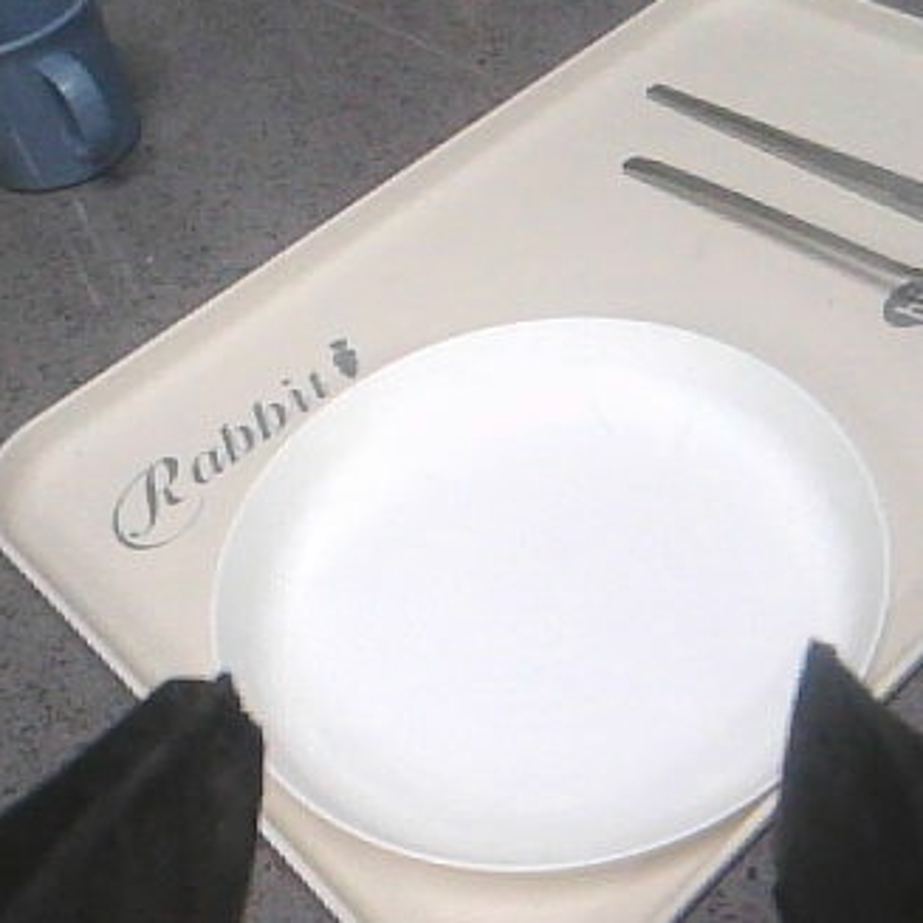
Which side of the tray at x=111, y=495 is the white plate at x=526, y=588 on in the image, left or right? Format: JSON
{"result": "right"}
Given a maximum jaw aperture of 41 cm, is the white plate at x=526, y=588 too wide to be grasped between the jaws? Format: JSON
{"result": false}
